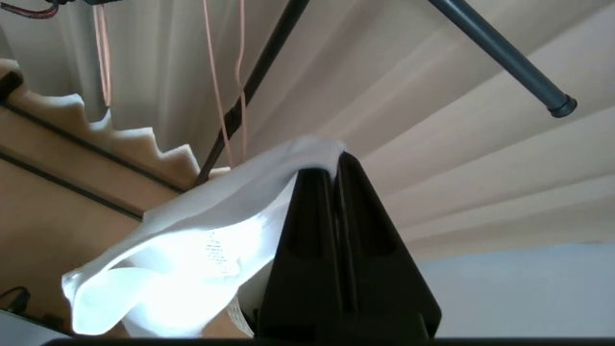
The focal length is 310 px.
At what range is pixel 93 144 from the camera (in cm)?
119.5

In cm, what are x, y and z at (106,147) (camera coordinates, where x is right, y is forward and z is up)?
(-78.5, 122.0, 10.7)

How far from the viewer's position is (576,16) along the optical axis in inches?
17.53

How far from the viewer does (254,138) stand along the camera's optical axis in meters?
1.138

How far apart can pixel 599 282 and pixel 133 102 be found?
1483 mm

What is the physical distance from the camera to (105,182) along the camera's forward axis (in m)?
1.178

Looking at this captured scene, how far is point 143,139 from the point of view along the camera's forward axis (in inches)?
51.09

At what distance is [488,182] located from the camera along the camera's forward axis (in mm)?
824

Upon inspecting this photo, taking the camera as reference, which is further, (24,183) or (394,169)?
(24,183)

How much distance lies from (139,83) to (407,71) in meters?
0.818

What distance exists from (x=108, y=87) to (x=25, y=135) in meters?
0.445

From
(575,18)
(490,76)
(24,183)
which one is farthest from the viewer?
(24,183)

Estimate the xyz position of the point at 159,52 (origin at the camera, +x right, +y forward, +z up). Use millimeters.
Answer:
(-384, 815, 321)

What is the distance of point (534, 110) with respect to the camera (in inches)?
23.31

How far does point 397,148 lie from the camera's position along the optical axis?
0.814 m

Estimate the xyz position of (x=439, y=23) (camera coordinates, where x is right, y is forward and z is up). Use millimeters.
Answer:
(218, 507, 247)

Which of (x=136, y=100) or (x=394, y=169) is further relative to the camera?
(x=136, y=100)

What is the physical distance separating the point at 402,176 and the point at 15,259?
48.87 inches

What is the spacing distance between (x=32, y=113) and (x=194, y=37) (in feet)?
2.783

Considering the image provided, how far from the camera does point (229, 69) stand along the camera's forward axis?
0.837 m

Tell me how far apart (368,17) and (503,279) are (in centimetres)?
93.7

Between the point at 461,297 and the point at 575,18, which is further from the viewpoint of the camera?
the point at 461,297

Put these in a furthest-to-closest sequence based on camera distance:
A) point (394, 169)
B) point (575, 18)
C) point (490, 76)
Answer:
1. point (394, 169)
2. point (490, 76)
3. point (575, 18)
